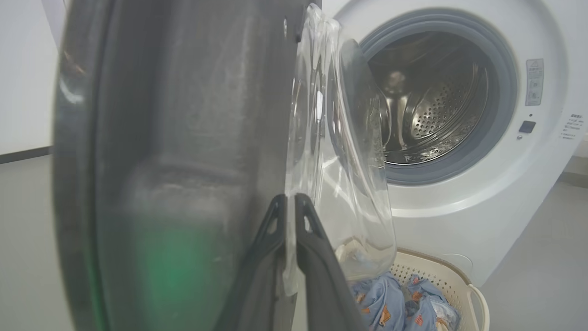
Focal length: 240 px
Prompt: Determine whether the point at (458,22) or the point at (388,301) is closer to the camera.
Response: point at (458,22)

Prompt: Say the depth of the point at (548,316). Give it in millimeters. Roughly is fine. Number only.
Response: 581

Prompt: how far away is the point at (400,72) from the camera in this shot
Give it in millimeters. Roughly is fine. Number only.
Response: 442

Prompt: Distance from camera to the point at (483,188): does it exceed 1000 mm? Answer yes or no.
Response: no

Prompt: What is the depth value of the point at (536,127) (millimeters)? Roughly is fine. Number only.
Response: 421

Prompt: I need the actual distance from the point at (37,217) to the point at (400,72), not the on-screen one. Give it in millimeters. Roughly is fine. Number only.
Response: 1145

